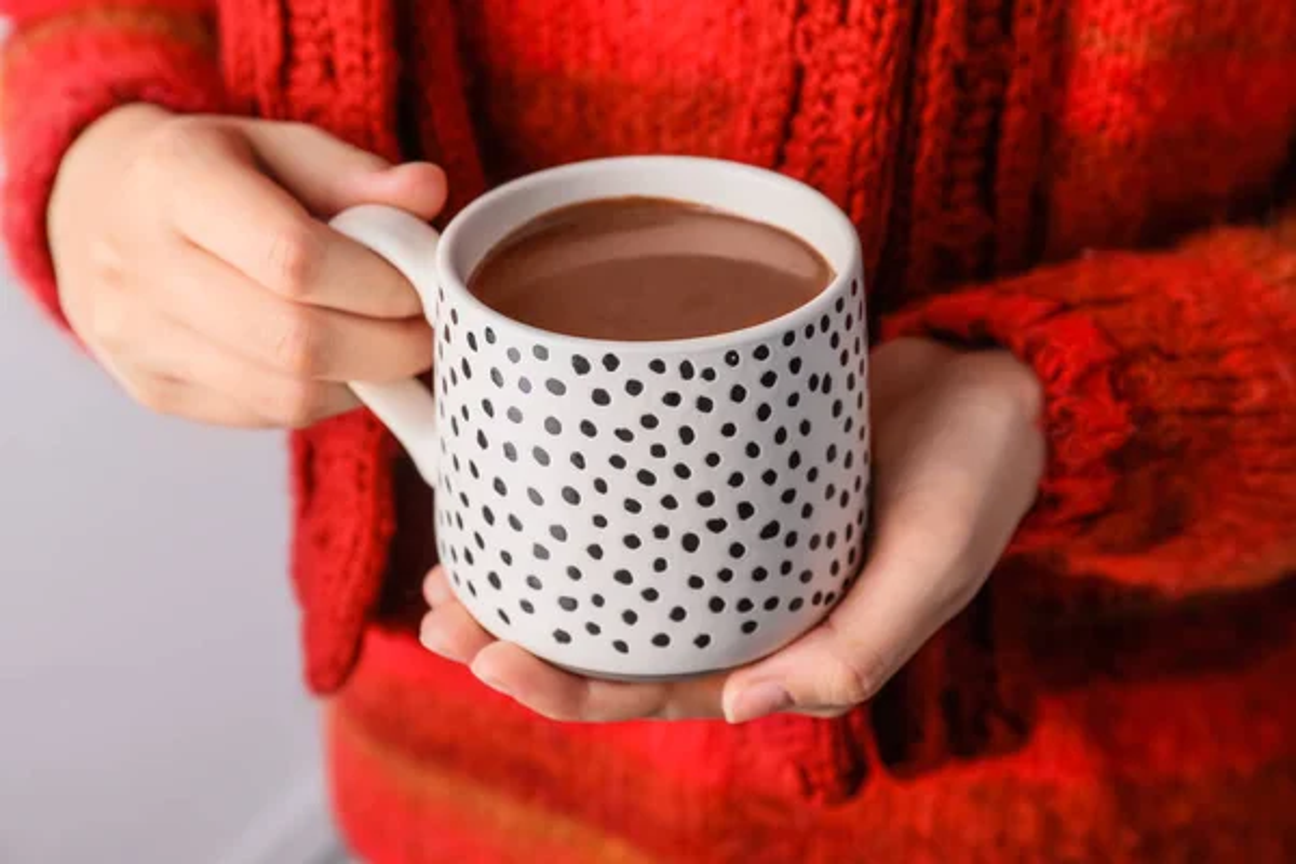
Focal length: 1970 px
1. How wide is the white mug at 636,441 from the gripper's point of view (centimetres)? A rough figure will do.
Approximately 11 centimetres
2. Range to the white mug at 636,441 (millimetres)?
Approximately 378 millimetres
